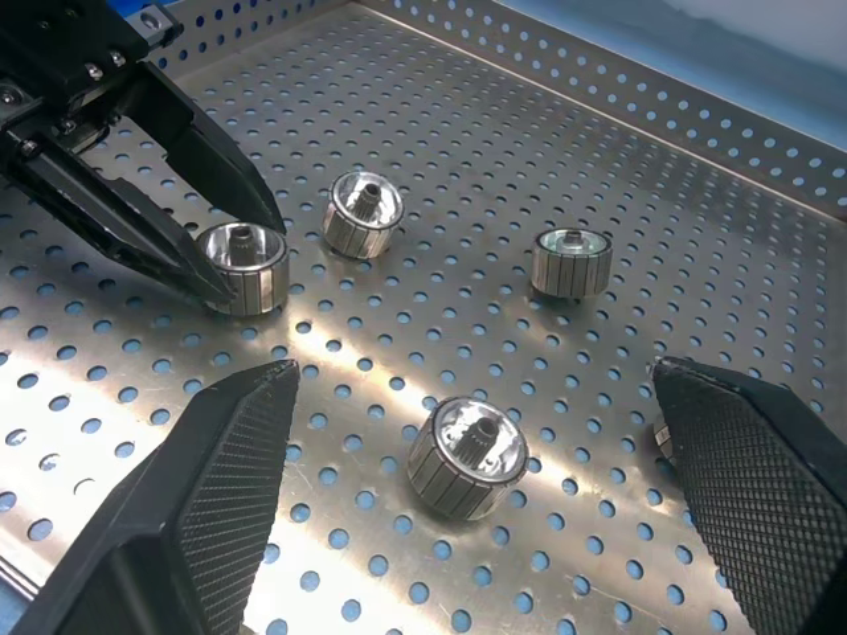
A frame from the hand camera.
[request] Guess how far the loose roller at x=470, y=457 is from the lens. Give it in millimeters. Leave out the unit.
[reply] 172
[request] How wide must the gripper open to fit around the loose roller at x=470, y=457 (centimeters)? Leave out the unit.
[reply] 3
